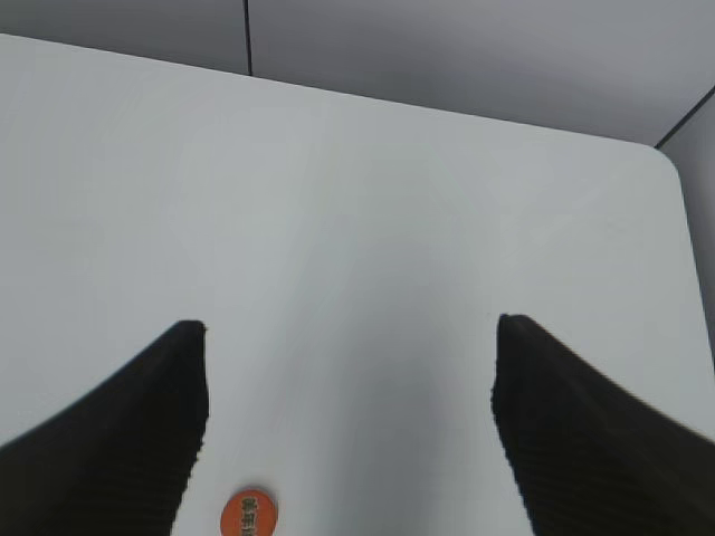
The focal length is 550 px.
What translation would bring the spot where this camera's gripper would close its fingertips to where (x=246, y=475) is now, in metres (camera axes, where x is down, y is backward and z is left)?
(0.096, -0.172, 0.059)

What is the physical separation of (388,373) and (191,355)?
231 mm

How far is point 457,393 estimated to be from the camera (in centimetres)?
32.6

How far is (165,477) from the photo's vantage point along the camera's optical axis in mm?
97

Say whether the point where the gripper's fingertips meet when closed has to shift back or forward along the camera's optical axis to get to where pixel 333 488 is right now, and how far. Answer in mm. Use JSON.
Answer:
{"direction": "forward", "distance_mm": 175}

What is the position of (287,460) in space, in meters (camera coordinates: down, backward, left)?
(0.116, -0.299, 0.039)

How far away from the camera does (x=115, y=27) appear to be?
1.772 ft

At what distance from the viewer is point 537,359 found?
3.84 inches

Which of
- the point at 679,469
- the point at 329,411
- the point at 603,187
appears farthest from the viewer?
the point at 603,187

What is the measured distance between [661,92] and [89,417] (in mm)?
576

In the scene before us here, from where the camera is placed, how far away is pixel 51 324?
31.5 centimetres

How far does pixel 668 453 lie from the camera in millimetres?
71

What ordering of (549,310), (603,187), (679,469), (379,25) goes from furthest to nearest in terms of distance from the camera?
(379,25), (603,187), (549,310), (679,469)

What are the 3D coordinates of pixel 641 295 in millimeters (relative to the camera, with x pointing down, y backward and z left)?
(32, -371, -189)

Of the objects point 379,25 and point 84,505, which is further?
point 379,25

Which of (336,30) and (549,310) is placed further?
(336,30)

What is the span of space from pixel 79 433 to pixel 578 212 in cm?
37.6

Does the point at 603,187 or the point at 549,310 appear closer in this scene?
the point at 549,310

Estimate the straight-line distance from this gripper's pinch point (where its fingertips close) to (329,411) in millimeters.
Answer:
204

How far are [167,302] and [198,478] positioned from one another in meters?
0.10

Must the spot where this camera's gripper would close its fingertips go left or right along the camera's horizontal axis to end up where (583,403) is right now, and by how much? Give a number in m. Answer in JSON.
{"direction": "right", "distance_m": 0.035}

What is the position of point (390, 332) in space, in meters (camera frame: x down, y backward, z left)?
(0.052, -0.337, -0.019)

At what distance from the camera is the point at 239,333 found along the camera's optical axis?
1.068ft

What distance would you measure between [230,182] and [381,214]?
10.4cm

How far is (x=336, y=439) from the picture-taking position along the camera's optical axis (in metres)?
0.31

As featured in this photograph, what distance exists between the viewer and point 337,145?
15.48 inches

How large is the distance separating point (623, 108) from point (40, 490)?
1.949ft
